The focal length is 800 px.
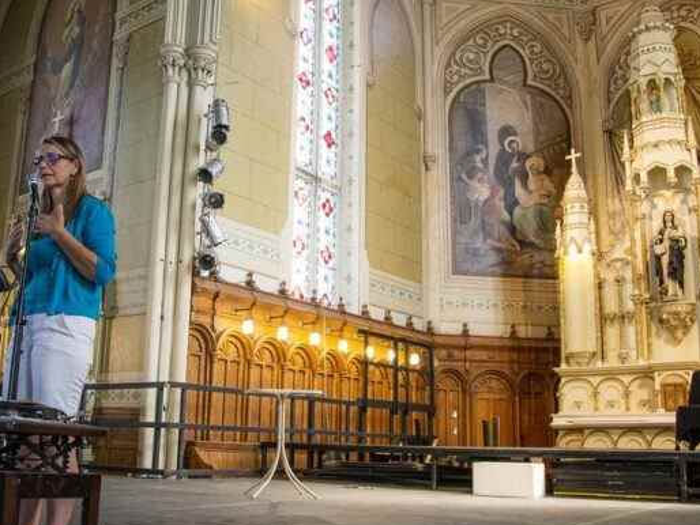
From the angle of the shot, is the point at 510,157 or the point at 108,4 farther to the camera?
the point at 510,157

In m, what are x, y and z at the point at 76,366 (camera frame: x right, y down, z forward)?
(-0.95, 0.36, 2.76)

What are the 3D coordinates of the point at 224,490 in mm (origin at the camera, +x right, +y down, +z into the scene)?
(-1184, 2140, 7498)

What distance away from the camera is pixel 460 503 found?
21.8 ft

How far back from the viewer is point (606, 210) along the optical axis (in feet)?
56.7

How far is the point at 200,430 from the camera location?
10889 mm

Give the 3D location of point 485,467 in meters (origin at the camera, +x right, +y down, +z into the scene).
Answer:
(1.33, 2.01, 8.00)

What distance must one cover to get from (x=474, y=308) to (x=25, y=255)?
1454 centimetres

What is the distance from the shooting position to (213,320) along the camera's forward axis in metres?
11.8

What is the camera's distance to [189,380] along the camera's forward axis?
11498 millimetres

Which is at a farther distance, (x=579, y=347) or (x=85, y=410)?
(x=579, y=347)

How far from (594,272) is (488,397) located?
130 inches

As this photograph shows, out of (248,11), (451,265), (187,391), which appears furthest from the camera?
(451,265)

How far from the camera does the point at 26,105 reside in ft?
51.5

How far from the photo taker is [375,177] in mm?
15676

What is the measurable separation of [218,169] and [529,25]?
32.9ft

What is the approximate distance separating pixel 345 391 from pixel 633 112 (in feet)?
24.4

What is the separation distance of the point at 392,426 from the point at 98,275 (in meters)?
11.5

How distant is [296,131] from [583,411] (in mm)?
7005

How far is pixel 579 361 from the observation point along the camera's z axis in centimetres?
1460

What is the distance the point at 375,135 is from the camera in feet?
52.1

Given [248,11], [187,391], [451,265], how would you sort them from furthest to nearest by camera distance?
[451,265]
[248,11]
[187,391]
